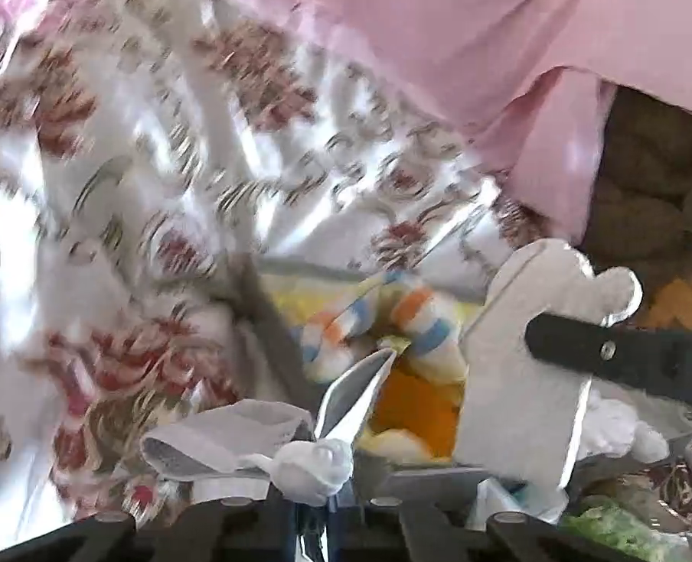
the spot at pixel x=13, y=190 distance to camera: 28.0 centimetres.
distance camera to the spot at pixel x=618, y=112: 81.0 centimetres.
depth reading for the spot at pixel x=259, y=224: 49.0 centimetres.
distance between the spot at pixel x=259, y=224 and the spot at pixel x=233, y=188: 3.9 centimetres.
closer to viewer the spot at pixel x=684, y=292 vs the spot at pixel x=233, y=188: The spot at pixel x=233, y=188.
